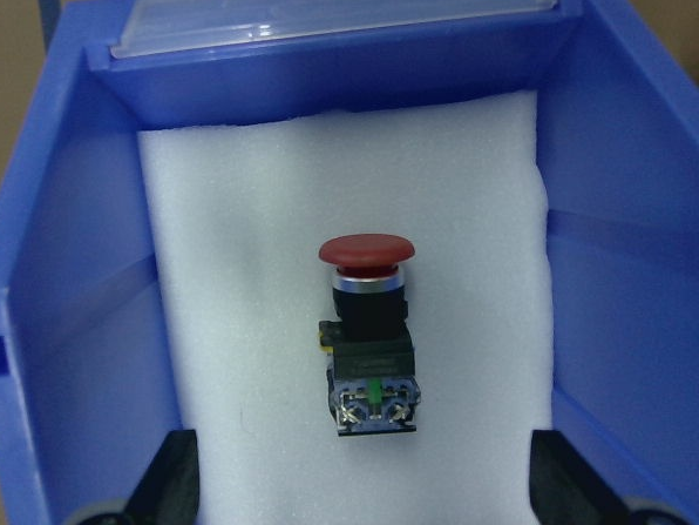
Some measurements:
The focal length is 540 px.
From the end effector fingertips to the red-capped button near 364,254 it is 7.0 cm.
